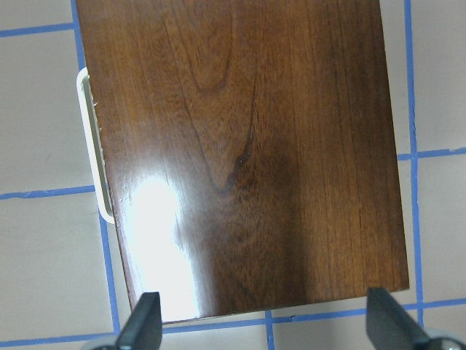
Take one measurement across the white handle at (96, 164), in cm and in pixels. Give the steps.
Real size: about 17.3 cm
Endpoints: (80, 71), (107, 221)
Size in the image = sqrt((107 - 80)^2 + (221 - 71)^2) = 152 px
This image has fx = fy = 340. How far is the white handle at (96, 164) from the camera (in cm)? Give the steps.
Distance = focal length * real size / size in the image = 340 * 17.3 / 152 = 38.7 cm
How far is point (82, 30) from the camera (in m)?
0.29
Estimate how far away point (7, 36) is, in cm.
50.1
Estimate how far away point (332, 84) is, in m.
0.30
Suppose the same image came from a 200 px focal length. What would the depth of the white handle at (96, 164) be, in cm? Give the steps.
Distance = focal length * real size / size in the image = 200 * 17.3 / 152 = 22.8 cm
